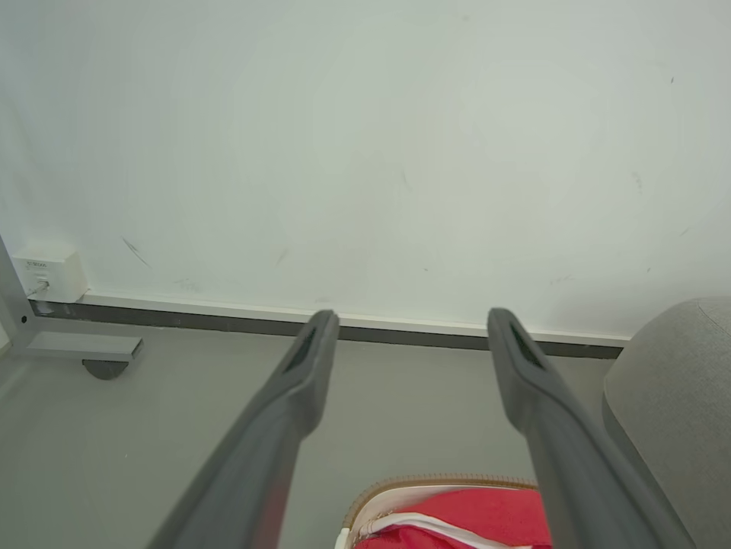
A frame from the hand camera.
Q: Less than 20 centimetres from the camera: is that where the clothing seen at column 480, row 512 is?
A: nope
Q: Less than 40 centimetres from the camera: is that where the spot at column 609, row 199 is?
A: nope
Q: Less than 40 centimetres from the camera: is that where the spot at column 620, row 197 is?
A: nope
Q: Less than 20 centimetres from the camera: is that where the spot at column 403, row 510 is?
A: nope
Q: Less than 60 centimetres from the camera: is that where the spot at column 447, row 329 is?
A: nope
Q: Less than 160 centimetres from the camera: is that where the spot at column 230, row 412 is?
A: yep
